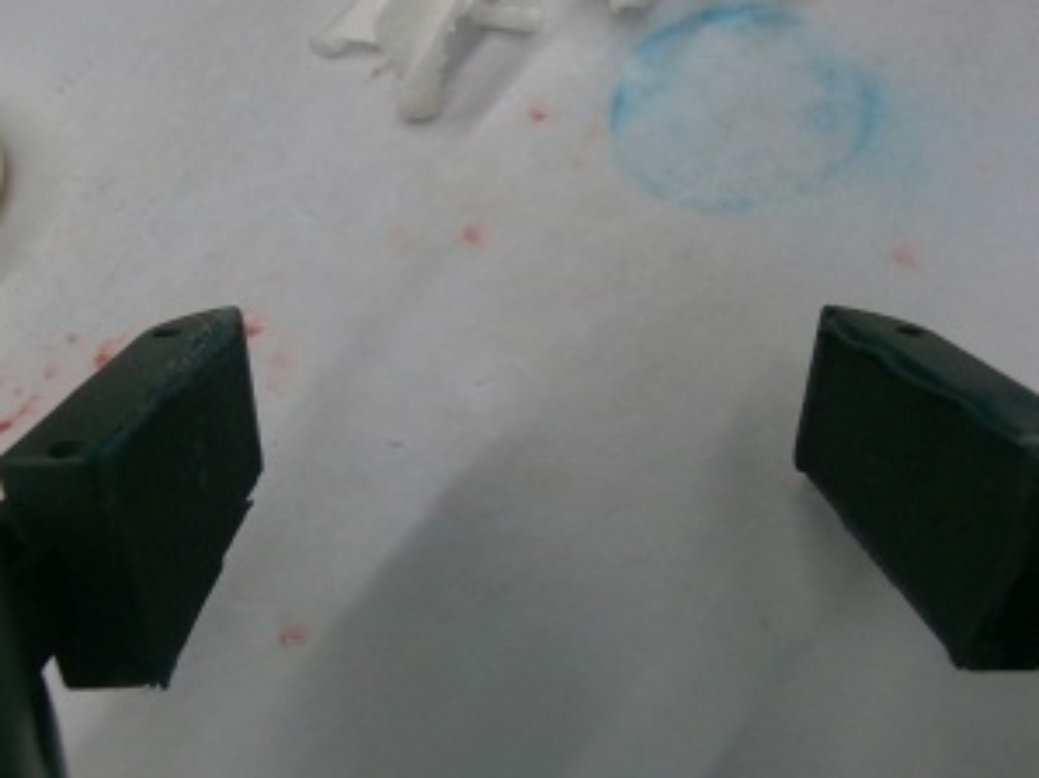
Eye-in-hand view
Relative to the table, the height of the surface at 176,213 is 0 millimeters.
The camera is 109 millimeters above the table.
